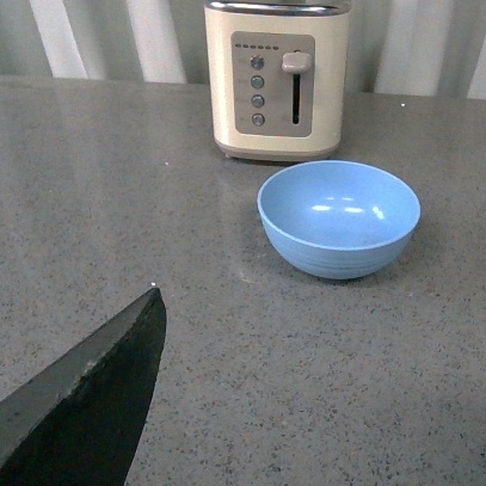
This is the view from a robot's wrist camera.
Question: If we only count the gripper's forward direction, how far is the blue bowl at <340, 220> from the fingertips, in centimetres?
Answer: Approximately 31.4cm.

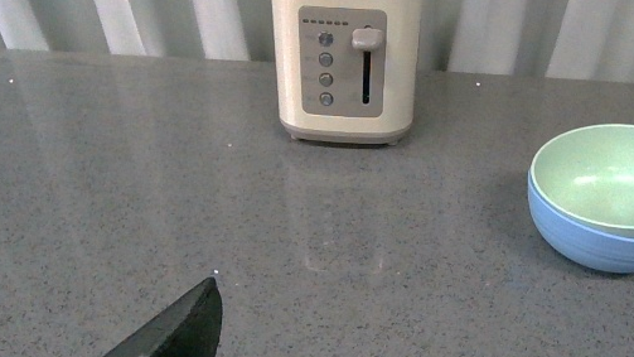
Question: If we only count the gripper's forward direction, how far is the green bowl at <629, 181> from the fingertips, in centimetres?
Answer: Approximately 31.7cm.

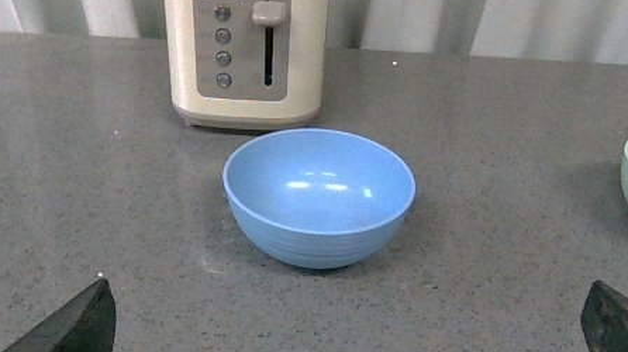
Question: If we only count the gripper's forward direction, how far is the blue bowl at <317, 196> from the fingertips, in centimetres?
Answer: Approximately 31.6cm.

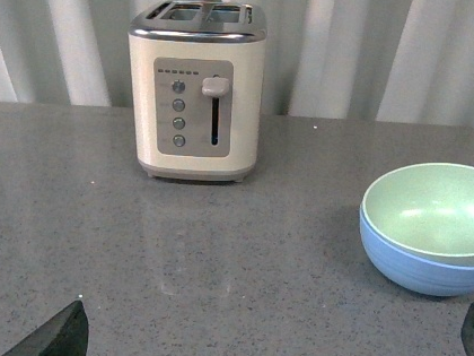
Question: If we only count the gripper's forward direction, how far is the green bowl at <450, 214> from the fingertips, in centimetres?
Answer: Approximately 31.7cm.

